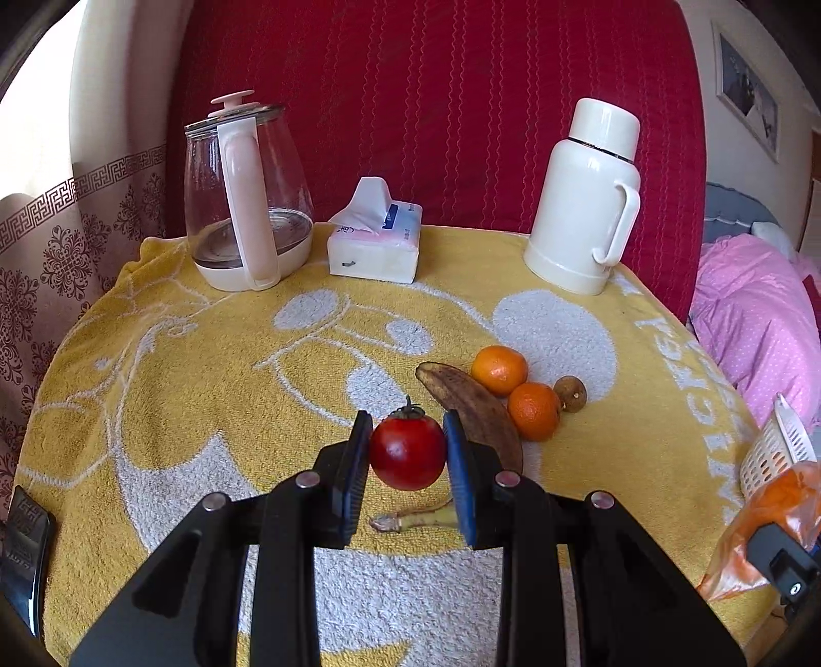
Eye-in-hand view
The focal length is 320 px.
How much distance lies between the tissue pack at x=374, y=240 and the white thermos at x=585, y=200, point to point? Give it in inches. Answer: 9.5
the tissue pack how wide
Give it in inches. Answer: 3.6
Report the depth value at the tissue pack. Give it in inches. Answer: 11.9
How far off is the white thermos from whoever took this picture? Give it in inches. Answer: 11.4
